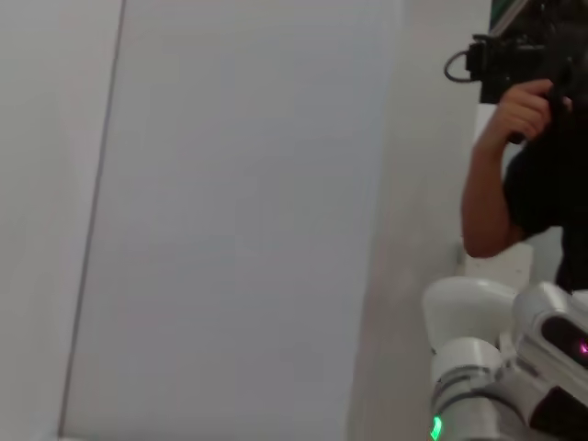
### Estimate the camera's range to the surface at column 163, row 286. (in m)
That's 0.769 m.

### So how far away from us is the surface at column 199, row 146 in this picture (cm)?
That's 77.6 cm.

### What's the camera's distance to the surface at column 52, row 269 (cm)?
Maybe 68.8 cm.

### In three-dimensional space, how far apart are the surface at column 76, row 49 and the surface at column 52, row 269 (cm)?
Straight line: 26.7 cm.

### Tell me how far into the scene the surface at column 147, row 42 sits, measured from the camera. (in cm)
78.3 cm, roughly.

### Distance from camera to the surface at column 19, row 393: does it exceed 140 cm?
No.

